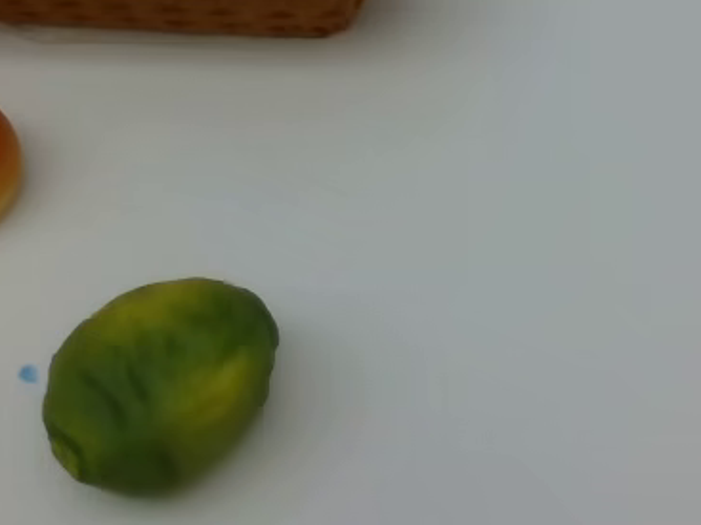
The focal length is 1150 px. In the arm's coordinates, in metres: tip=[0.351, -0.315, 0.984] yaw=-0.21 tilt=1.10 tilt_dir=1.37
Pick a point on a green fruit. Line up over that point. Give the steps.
Green fruit: at (161, 382)
Where the gripper would land: below the picture
Offset right in the picture ~ -0.066 m
Offset up in the picture ~ 0.123 m
Picture right, in the arm's axes = (cos(yaw), sin(yaw)) = (cos(-0.21), sin(-0.21)) = (0.978, -0.208)
Picture up, in the arm's axes = (-sin(yaw), cos(yaw)) = (0.208, 0.978)
Move = offset right * picture right + offset up * picture up = -0.066 * (0.978, -0.208) + 0.123 * (0.208, 0.978) = (-0.039, 0.134) m
Target = tip + move = (0.351, -0.315) + (-0.039, 0.134) = (0.312, -0.181) m
Distance to move = sqrt((-0.039)**2 + 0.134**2) = 0.140 m
Lined up already (within 0.02 m)? 0.140 >= 0.02, so no
